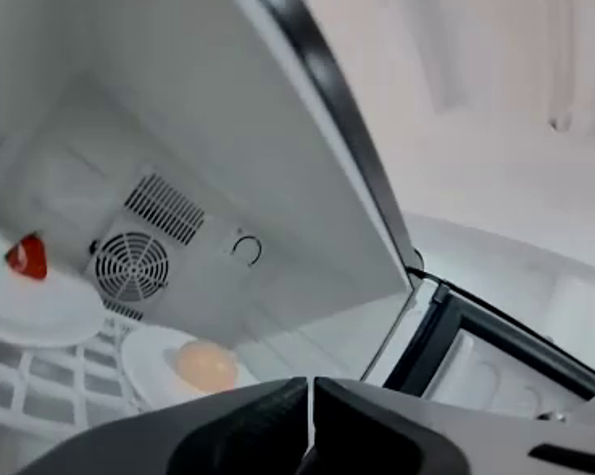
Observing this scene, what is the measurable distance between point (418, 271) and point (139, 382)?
0.267 m

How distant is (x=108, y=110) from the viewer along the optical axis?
7.55 inches

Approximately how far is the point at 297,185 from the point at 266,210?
0.317 ft

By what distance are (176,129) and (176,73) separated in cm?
8.4

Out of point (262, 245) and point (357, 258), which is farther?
point (262, 245)

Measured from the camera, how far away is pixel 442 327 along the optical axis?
20.0 centimetres

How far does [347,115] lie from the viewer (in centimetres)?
11.1

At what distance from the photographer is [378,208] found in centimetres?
15.3

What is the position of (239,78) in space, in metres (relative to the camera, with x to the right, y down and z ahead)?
(-0.027, -0.073, 0.101)

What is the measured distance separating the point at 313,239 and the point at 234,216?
0.388 ft

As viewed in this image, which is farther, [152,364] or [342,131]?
[152,364]

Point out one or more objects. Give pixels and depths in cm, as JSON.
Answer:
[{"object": "egg", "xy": [205, 366], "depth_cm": 18.5}, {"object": "plate", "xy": [144, 356], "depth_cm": 17.7}]

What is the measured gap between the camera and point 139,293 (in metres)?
0.247

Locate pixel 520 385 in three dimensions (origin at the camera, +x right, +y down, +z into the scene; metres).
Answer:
(0.219, 0.142, 0.158)

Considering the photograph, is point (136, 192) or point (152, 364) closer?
point (152, 364)

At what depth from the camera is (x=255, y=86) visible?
10.1 cm

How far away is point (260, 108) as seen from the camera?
0.114 meters

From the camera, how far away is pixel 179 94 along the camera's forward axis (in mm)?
135
